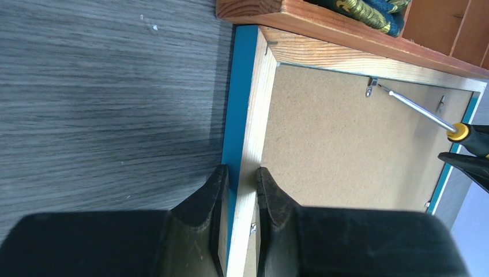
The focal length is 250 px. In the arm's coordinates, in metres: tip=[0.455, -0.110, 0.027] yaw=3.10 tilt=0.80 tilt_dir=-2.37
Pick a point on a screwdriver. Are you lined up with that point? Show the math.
Screwdriver: pixel (462, 135)
Where the gripper would land if lowered vertically: (240, 169)
Offset right in the picture ≈ 0.244 m
Offset up in the picture ≈ -0.011 m, after correcting for the viewing angle (in raw pixels, the point is above the landing spot)
Picture right, in the arm's axes = (cos(yaw), sin(yaw)) = (cos(3.10), sin(3.10)) = (-0.999, 0.042)
Picture up, in the arm's axes = (-sin(yaw), cos(yaw)) = (-0.042, -0.999)
Move = offset right × picture right + offset up × picture up = 0.244 × (-0.999, 0.042) + (-0.011) × (-0.042, -0.999) = (-0.243, 0.021) m
Goal = tip + move = (0.455, -0.110) + (-0.243, 0.021) = (0.212, -0.089) m
Distance to move = √((-0.243)² + 0.021²) = 0.244 m
Lined up (within 0.02 m)? 0.244 ≥ 0.02, so no
